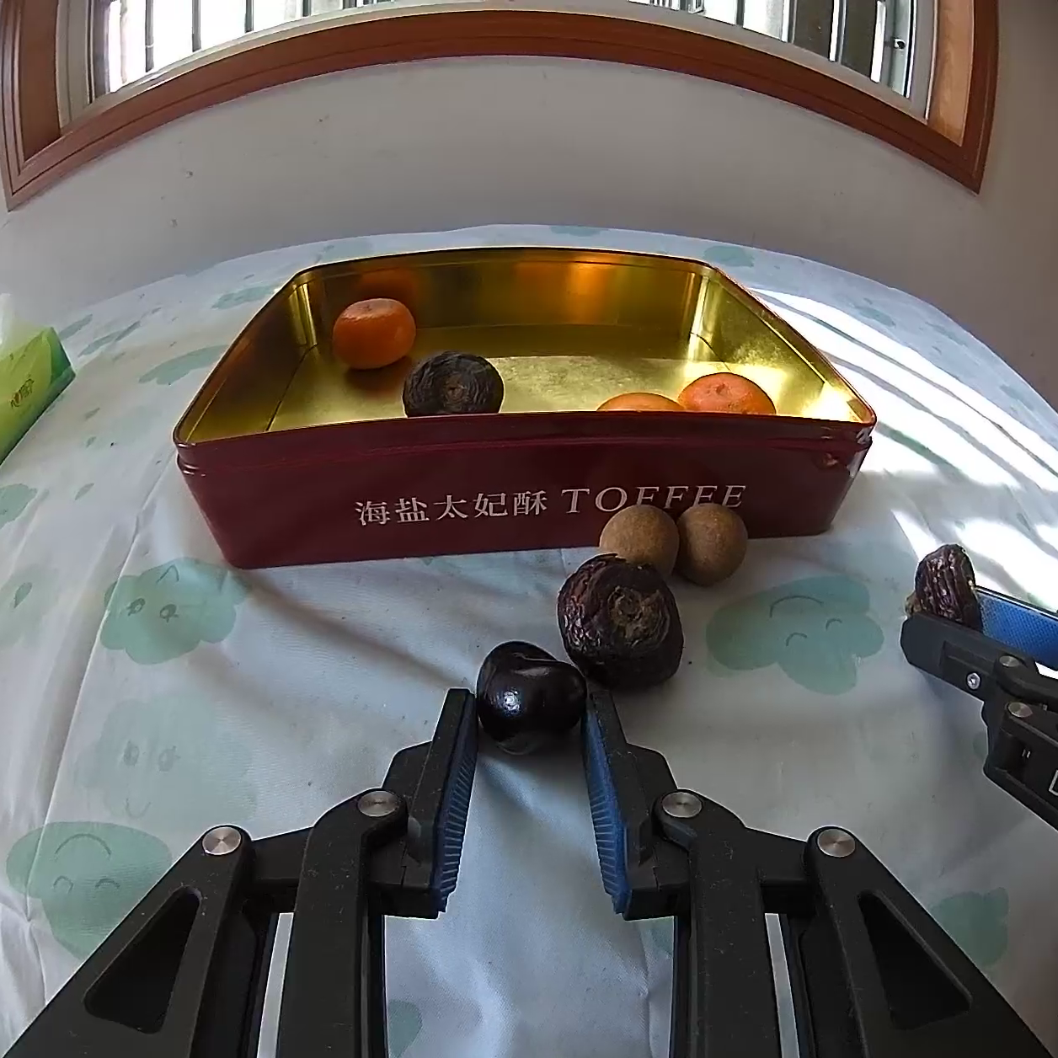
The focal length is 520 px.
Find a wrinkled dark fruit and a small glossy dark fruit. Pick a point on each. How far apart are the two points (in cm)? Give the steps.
Wrinkled dark fruit: at (622, 624), depth: about 12.4 cm
Small glossy dark fruit: at (525, 696), depth: about 10.9 cm
Difference in the image plane: about 2.7 cm
Depth difference = 12.4 - 10.9 = 1.5 cm
Total distance = sqrt(difference in the image plane^2 + depth difference^2) = sqrt(2.7^2 + 1.5^2) = 3.1 cm
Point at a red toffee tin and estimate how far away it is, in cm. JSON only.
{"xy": [525, 498], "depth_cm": 15.0}
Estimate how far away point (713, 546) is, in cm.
14.6
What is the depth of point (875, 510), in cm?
18.8
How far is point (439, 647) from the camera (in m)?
0.14
